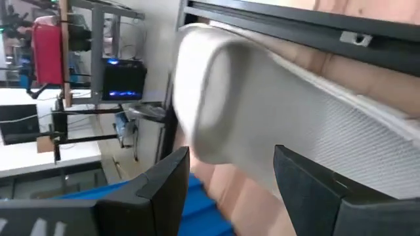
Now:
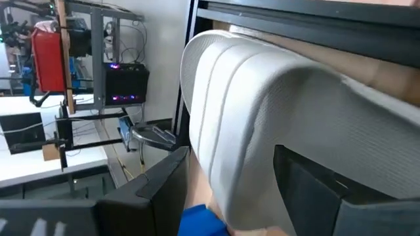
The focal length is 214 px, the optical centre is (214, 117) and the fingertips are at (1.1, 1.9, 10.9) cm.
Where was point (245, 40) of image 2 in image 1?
[215, 29]
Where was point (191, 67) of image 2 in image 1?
[176, 55]
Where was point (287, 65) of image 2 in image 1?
[226, 41]
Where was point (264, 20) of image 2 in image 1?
[231, 16]
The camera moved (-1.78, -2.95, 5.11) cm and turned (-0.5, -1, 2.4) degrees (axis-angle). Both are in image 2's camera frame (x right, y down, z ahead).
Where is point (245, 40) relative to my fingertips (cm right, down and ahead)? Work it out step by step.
Same point in image 1: (215, 29)
Lens distortion: small
With the camera's turn undone = (215, 29) rotated by (0.5, 1, -2.4) degrees = (215, 27)
Parallax in x = 215 − 245 = -30 px
Pixels from centre = 215 − 214 = 1 px
Depth = (focal length × move right − pixels from centre × move ahead) / parallax = (214 × (-1.78) − 1 × 5.11) / (-30) = (-380.92 − 5.11) / (-30) = -386.03 / (-30) = 12.9 cm
Right of the camera = (x − centre x) × depth / focal length = (245 − 214) × 12.9 / 214 = 1.9 cm
Down from the camera = (y − centre y) × depth / focal length = (40 − 117) × 12.9 / 214 = -4.6 cm
Offset = (right, down, depth) − fingertips = (1.9, -4.6, 12.9) − (1.1, 1.9, 10.9) = (0.8, -6.5, 2.0) cm
Between the fingers? no
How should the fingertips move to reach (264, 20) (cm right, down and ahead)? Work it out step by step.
Same point in image 1: (231, 16)
Lens distortion: small
With the camera's turn undone = (231, 16) rotated by (0.5, 1, -2.4) degrees = (231, 13)
Parallax in x = 231 − 264 = -33 px
Pixels from centre = 231 − 214 = 17 px
Depth = (focal length × move right − pixels from centre × move ahead) / parallax = (214 × (-1.78) − 17 × 5.11) / (-33) = (-380.92 − 86.87) / (-33) = -467.79 / (-33) = 14.2 cm
Right of the camera = (x − centre x) × depth / focal length = (264 − 214) × 14.2 / 214 = 3.3 cm
Down from the camera = (y − centre y) × depth / focal length = (20 − 117) × 14.2 / 214 = -6.4 cm
Offset = (right, down, depth) − fingertips = (3.3, -6.4, 14.2) − (1.1, 1.9, 10.9) = (2.2, -8.3, 3.3) cm
Between the fingers? no
